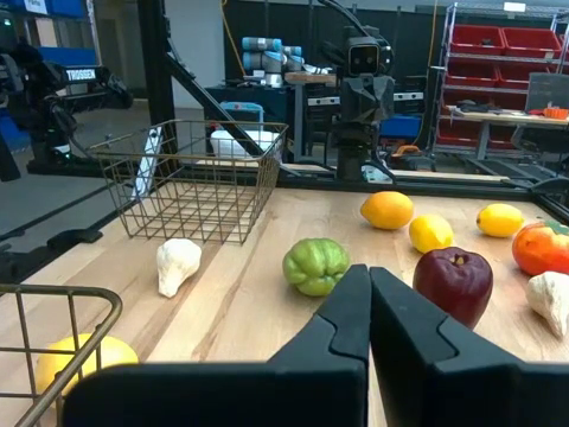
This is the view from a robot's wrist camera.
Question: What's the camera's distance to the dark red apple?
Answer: about 33.1 centimetres

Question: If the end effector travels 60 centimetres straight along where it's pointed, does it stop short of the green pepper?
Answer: no

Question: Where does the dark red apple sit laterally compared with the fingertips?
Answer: right by 9.2 centimetres

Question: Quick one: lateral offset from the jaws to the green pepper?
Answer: left by 3.0 centimetres

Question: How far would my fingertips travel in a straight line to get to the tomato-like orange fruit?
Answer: about 42.0 centimetres

